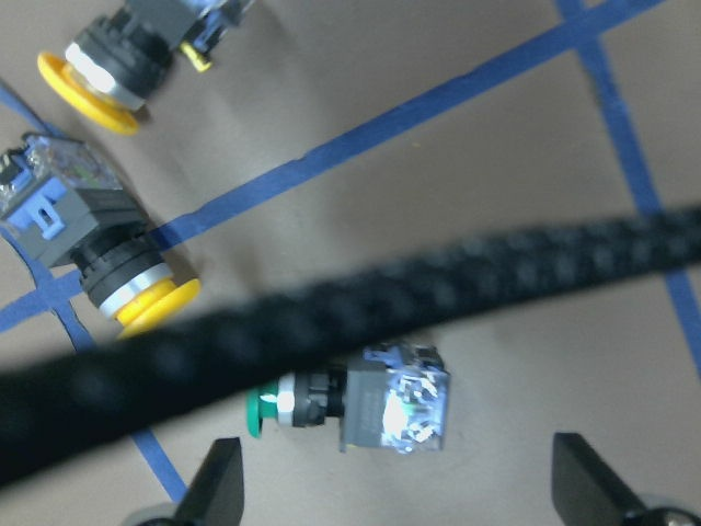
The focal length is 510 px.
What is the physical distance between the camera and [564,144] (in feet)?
0.65

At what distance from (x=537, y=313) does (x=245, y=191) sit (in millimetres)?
131

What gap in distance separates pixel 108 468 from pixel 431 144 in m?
0.21

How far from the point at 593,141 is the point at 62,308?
229 mm

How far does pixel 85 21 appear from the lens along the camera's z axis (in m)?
0.19

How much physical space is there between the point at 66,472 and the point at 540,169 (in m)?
0.25

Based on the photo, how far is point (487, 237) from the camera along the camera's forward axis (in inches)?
8.15

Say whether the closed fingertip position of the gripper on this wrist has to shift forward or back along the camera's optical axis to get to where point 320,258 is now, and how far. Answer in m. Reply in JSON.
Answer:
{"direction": "forward", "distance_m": 0.049}

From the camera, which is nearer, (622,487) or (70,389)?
(622,487)

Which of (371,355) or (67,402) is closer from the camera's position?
(67,402)

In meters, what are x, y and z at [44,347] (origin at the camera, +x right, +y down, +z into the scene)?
(-0.137, 0.038, 0.223)

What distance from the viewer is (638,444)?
0.23m

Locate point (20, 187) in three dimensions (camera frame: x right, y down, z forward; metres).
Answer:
(-0.127, -0.028, 0.191)

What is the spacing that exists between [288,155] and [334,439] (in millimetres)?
128

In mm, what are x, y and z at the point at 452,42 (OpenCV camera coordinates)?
(36, -82, 189)

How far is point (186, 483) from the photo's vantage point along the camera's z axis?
0.24m

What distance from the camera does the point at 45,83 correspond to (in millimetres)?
196

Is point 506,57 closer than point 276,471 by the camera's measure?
Yes

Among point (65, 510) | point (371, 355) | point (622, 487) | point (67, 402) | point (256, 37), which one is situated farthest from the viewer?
point (65, 510)

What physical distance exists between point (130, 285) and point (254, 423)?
75 millimetres

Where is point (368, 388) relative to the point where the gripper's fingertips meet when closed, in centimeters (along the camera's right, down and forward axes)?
(-0.6, -0.7, 4.7)

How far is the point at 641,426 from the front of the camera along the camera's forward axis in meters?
0.22

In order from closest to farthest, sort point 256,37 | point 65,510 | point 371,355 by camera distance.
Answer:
point 256,37
point 371,355
point 65,510

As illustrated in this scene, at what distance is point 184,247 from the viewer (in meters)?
0.21

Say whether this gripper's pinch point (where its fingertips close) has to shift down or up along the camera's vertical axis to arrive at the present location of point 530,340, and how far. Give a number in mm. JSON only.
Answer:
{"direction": "up", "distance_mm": 25}

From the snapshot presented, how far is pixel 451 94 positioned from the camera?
0.636 feet

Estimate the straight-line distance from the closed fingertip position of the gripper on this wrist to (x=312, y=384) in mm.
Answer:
57
